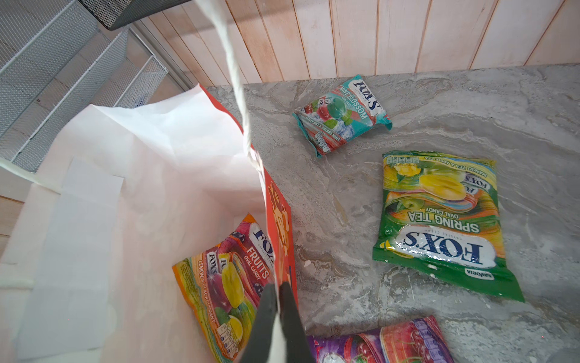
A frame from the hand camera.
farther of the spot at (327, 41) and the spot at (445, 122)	The spot at (327, 41)
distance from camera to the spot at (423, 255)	0.244m
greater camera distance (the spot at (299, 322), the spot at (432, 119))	The spot at (432, 119)
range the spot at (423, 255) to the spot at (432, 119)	0.215m
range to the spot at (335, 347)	0.242m
